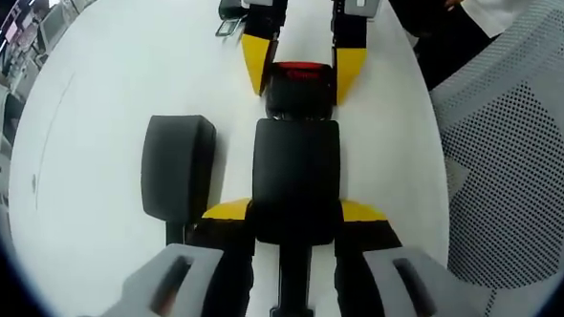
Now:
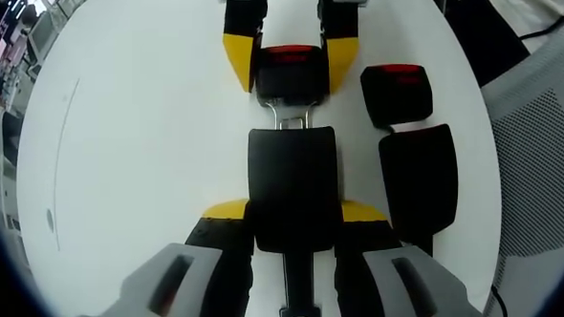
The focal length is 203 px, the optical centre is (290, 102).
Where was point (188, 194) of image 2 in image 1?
[121, 151]
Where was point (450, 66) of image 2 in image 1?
[389, 65]
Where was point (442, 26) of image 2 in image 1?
[392, 28]
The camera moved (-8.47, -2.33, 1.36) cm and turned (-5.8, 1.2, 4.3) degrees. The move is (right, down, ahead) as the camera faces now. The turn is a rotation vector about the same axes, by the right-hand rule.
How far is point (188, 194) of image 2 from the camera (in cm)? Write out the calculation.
Match in image 1: (121, 151)
Lens distortion: too large to triangulate
Depth ≈ 12.6 cm
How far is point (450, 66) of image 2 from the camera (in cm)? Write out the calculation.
Match in image 1: (389, 65)
Lens distortion: too large to triangulate
Depth ≈ 17.1 cm
